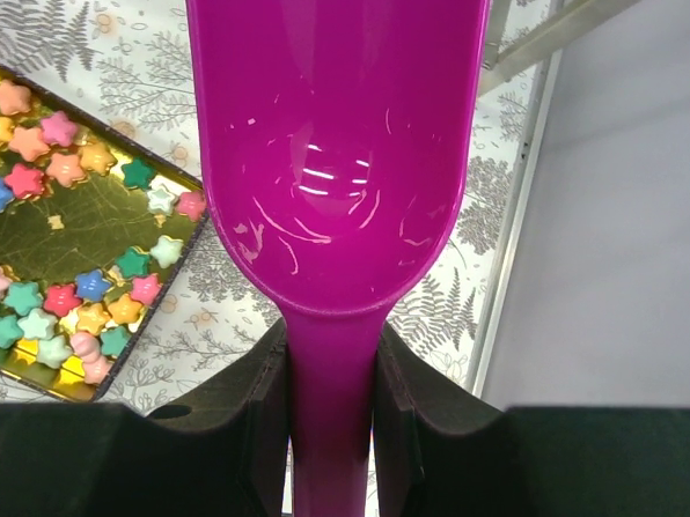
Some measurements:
measured depth of the spot at pixel <228, 37>: 9 centimetres
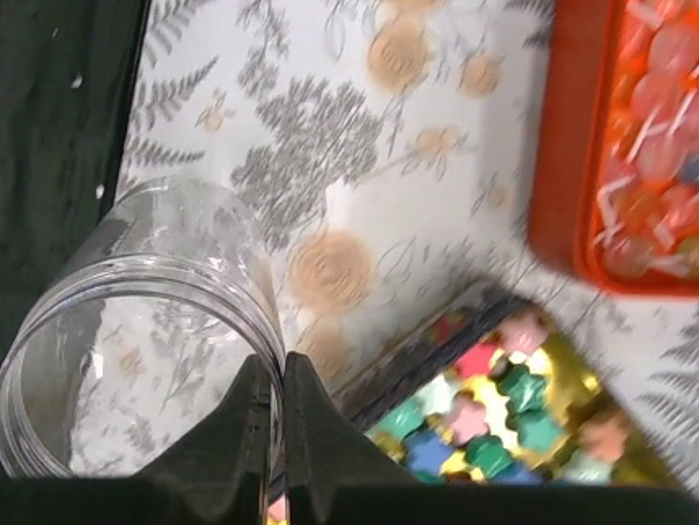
measured depth of the spot at pixel <248, 17>: 29 centimetres
